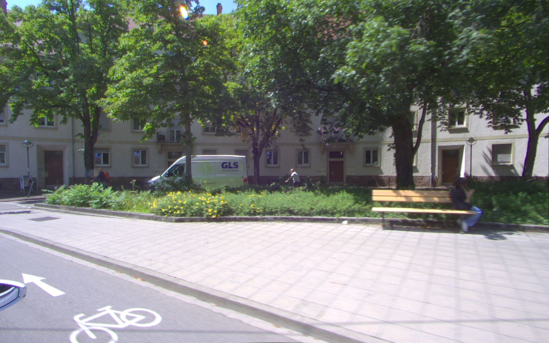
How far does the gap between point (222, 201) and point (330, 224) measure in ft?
10.3

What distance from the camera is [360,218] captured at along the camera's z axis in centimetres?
712

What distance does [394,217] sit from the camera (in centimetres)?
699

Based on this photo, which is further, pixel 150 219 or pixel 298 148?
pixel 298 148

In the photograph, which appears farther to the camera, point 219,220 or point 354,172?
point 354,172

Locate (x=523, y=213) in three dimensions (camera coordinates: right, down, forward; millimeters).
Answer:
(5579, 783, 6304)

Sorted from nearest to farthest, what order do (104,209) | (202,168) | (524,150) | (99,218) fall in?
(99,218)
(104,209)
(202,168)
(524,150)

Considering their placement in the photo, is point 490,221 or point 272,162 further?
point 272,162

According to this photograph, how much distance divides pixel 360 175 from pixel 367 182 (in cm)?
506

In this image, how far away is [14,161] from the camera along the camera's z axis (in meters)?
21.7

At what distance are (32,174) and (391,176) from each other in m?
29.8

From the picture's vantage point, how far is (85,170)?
23883mm

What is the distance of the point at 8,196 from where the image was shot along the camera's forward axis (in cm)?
1867

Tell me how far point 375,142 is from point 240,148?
12.7 metres

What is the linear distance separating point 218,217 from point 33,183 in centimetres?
2056

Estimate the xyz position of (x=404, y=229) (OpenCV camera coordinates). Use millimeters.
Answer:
(2937, 1150, 6357)

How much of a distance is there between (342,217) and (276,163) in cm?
2061

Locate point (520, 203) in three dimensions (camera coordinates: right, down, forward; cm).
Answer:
(573, 60, 655)

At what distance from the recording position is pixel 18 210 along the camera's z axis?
1215 centimetres

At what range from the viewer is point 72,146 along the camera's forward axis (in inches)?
924

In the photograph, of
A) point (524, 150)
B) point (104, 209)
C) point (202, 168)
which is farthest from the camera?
point (524, 150)

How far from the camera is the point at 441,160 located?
79.5ft

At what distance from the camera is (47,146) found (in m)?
22.7
